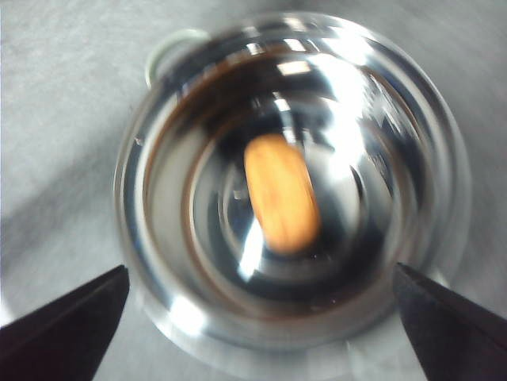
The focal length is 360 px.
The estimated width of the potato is 4.8cm.
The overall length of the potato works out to 9.9cm.
